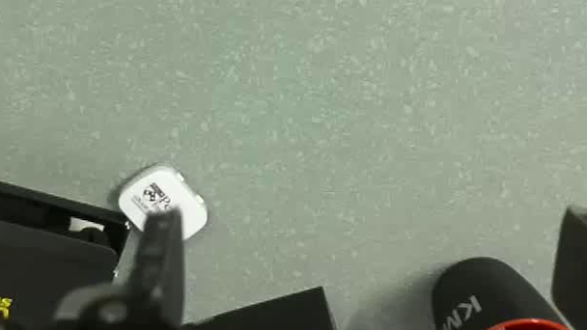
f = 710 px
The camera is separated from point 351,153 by 52 cm.
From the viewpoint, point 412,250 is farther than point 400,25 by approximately 9 cm.
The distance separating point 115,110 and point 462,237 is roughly 28 cm.
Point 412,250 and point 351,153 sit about 10 cm from each other.
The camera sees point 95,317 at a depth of 11 cm.
